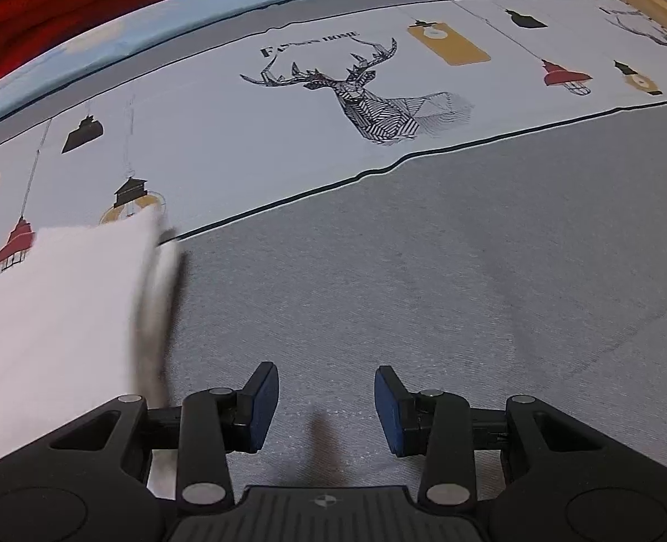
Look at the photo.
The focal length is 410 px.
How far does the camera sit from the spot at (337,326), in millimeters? It's 247 millimeters away.
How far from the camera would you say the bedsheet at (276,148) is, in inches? 13.5 inches.
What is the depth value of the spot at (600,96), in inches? That's 14.5 inches.
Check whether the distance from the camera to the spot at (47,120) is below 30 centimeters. No.
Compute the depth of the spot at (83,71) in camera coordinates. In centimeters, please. Maybe 50.6 centimeters.
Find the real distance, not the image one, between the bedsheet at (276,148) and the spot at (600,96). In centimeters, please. About 36.4 centimeters apart.
